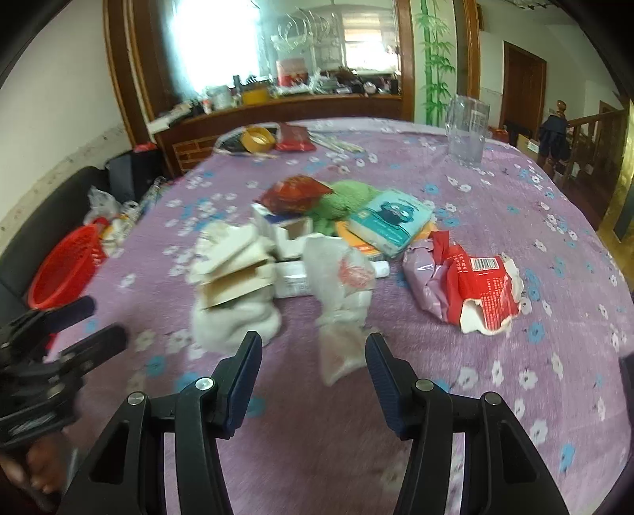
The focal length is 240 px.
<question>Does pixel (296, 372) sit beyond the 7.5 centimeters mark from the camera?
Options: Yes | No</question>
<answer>Yes</answer>
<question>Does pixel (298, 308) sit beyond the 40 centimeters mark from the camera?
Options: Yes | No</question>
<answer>No</answer>
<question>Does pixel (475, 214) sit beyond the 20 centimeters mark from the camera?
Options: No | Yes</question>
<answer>Yes</answer>
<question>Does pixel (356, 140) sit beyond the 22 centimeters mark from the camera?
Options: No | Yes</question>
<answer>Yes</answer>
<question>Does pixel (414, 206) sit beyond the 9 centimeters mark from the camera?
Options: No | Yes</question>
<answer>Yes</answer>
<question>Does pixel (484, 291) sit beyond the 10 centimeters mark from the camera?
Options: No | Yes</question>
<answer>Yes</answer>
